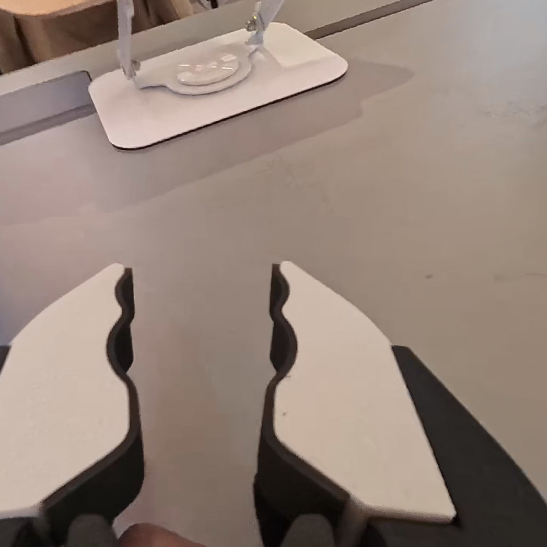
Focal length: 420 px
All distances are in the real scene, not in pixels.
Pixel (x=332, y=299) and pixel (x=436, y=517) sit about 2.2 inches from each other.
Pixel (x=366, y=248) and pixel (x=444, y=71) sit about 8.6 inches from each other.
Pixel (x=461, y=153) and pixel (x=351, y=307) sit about 9.5 inches from each other.
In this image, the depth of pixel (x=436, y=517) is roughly 2.5 inches.
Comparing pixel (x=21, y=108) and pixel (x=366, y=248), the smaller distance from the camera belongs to pixel (x=366, y=248).
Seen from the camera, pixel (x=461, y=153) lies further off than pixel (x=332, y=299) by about 7.8 inches.
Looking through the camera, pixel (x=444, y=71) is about 15.3 inches away.
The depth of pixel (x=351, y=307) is 4.3 inches.
